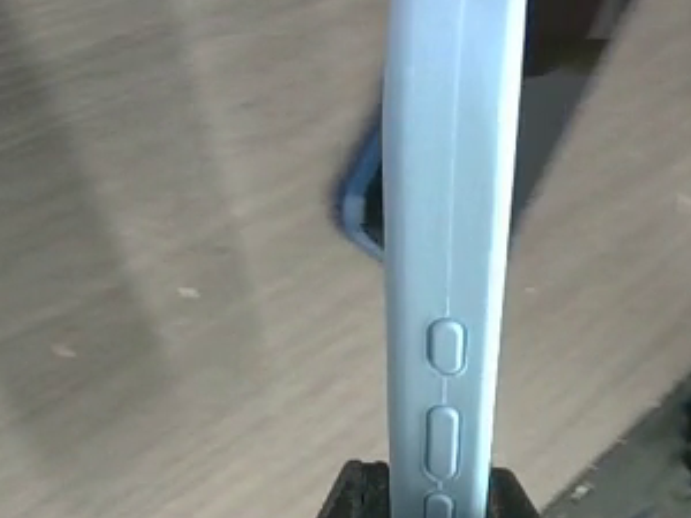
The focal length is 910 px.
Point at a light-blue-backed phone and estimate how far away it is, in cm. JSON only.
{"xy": [459, 5], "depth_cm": 7.7}
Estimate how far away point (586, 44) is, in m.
0.304
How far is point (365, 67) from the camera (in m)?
0.249
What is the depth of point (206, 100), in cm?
21.6
